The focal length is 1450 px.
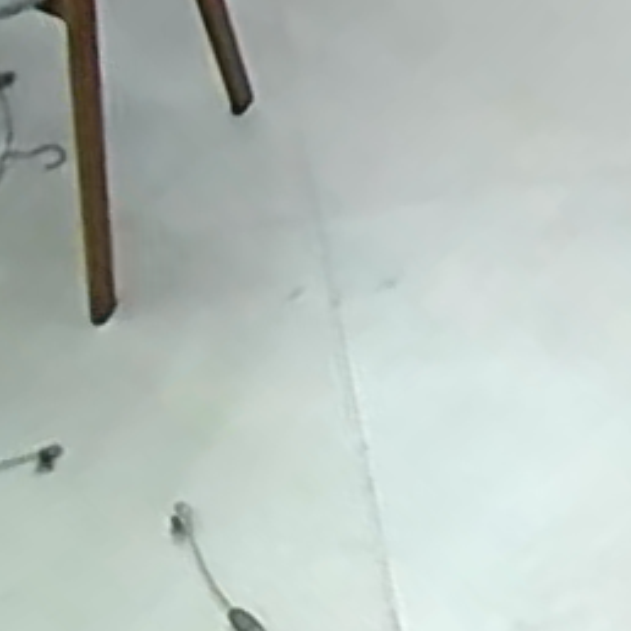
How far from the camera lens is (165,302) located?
1561 millimetres

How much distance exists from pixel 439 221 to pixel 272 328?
0.224m

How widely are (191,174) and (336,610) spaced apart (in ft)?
1.730

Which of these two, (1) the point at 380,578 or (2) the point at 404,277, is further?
(2) the point at 404,277

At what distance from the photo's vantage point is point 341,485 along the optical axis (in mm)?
1405

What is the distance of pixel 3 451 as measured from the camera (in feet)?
4.692

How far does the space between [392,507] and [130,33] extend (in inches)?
20.57

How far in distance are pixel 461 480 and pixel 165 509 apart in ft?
0.939

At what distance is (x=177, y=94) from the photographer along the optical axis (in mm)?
1533

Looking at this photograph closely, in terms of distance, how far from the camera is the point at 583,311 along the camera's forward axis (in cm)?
153.4

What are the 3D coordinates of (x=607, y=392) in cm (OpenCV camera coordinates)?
(30.2, 8.0, 148.3)

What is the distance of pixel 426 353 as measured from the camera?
4.901 ft

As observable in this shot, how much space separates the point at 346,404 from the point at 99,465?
248mm

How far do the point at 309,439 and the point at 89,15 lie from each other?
450mm

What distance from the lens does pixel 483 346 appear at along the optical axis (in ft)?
4.930

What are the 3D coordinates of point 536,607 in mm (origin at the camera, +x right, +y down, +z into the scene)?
(202, 267, 1308)

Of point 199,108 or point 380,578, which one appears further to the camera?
point 199,108

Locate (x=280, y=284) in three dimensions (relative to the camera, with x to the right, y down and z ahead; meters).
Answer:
(-0.037, -0.032, 1.541)

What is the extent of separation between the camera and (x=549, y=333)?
151.9 centimetres

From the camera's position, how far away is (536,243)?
5.155ft
